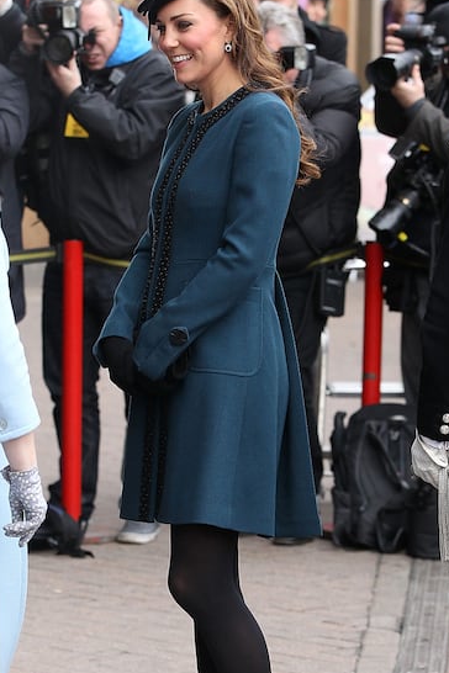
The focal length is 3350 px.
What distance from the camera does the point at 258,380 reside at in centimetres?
781

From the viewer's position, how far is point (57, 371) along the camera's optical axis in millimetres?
13626

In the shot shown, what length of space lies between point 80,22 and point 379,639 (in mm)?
3284

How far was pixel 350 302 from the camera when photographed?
28452 mm

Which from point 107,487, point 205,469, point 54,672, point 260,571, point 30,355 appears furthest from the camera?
point 30,355

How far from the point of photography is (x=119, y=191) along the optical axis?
1322cm

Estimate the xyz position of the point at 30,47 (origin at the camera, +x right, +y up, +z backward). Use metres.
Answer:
(-0.77, 1.15, -13.31)

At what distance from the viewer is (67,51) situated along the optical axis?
12.9 metres

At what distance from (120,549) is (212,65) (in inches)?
223

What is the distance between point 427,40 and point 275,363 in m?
5.63

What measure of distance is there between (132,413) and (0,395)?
4.97 ft

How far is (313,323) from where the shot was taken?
13.6 metres

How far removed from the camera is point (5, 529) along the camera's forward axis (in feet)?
22.5

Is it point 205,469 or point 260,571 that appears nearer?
point 205,469

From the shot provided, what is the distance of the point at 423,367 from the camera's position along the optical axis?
25.4 ft

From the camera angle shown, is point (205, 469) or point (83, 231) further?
point (83, 231)

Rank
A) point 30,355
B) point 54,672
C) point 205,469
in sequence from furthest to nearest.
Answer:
point 30,355 → point 54,672 → point 205,469

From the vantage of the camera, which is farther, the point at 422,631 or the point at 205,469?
the point at 422,631

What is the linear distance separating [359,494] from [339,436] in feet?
1.07

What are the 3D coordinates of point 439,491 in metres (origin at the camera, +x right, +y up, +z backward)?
(0.49, -0.35, -7.64)

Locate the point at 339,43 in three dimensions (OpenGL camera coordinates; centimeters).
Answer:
(52, 132, -1510)

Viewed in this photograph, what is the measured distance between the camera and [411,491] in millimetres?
13174

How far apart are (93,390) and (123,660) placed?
10.5 ft
